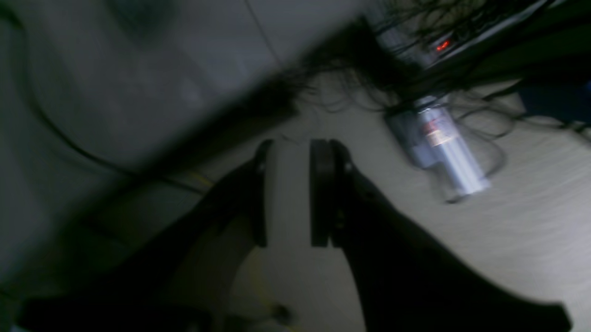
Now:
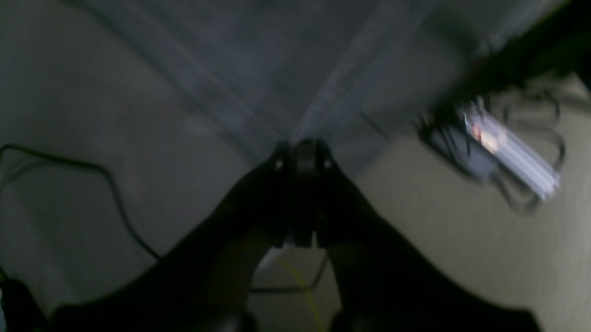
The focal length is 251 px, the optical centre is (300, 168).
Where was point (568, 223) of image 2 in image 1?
[478, 220]
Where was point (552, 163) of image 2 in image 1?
[486, 170]
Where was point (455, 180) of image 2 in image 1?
[401, 160]
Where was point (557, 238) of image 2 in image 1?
[465, 230]
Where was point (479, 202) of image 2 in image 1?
[414, 185]
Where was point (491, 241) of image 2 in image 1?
[412, 220]
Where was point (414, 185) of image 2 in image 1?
[364, 155]
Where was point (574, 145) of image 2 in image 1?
[508, 156]
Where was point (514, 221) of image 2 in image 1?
[437, 208]
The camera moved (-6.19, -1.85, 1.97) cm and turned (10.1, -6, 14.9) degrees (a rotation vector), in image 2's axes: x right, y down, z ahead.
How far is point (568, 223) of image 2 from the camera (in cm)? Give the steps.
Match in image 1: (478, 220)
Lens distortion: too large to triangulate
Estimated depth ≈ 71.0 cm
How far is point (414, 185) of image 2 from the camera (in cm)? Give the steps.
Match in image 1: (364, 155)
Lens distortion: small
Without the rotation = (364, 155) rotated by (-10.1, 6, -14.9) degrees = (393, 179)
Shift in x = 393 − 414 = -21 px
Pixels from centre = 393 − 300 = 93 px
Depth = (focal length × move right − pixels from centre × move ahead) / shift = (251 × (-6.19) − 93 × 1.97) / (-21) = (-1553.69 − 183.21) / (-21) = -1736.9 / (-21) = 82.7 cm
